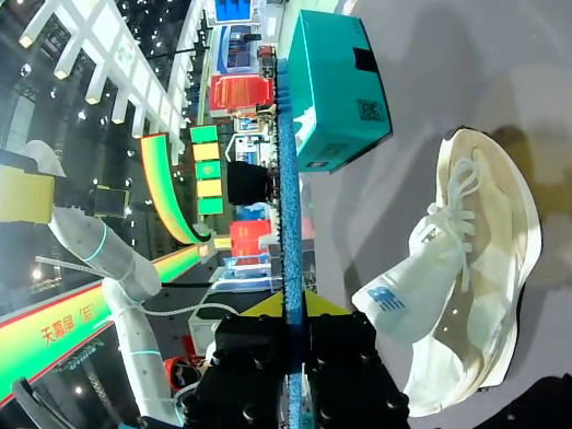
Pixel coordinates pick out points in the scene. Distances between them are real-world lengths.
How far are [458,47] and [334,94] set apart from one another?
0.720 ft

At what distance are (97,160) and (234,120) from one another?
4463mm

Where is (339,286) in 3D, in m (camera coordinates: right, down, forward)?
(0.166, 0.224, 0.688)

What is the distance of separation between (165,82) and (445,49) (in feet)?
29.332

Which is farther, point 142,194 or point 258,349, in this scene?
point 142,194

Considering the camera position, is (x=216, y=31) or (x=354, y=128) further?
(x=216, y=31)

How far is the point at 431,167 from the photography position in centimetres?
26.9

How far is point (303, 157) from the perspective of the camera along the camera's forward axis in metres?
0.522

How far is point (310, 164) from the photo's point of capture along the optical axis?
0.601 metres

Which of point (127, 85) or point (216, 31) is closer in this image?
point (127, 85)

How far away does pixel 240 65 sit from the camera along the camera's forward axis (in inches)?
239.57

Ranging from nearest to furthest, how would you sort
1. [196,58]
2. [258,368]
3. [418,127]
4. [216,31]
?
1. [258,368]
2. [418,127]
3. [216,31]
4. [196,58]

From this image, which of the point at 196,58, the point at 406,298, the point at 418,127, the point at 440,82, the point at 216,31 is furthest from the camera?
the point at 196,58

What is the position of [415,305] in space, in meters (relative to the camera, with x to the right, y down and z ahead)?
(0.088, 0.064, 0.133)

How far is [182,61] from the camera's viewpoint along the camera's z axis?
6.652m

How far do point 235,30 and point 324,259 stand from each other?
823.7 centimetres

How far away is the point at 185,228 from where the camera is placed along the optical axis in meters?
7.111

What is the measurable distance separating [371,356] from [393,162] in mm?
364

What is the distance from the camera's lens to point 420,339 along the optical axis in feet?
0.416

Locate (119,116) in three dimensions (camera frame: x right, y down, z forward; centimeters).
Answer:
(-474.6, -271.2, 489.5)

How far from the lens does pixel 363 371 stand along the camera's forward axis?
0.061 m

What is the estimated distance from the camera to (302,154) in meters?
0.497

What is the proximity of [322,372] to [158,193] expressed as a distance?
7748 millimetres
